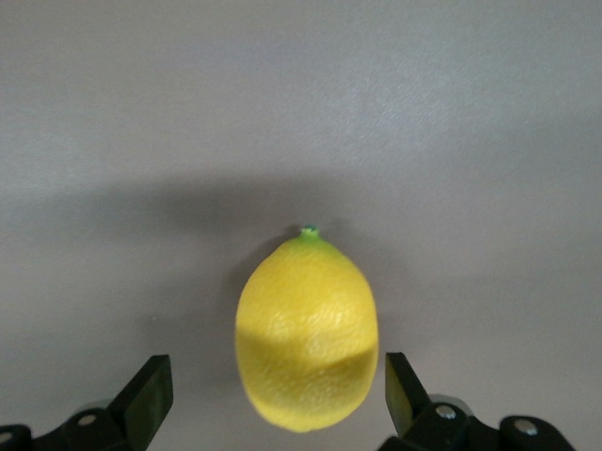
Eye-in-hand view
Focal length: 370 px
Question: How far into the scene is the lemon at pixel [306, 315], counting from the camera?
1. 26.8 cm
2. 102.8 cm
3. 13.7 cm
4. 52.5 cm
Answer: 3.

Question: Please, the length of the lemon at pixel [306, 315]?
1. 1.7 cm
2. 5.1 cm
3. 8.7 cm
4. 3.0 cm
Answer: 3.

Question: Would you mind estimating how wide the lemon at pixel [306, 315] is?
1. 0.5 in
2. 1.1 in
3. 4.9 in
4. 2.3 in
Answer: 4.

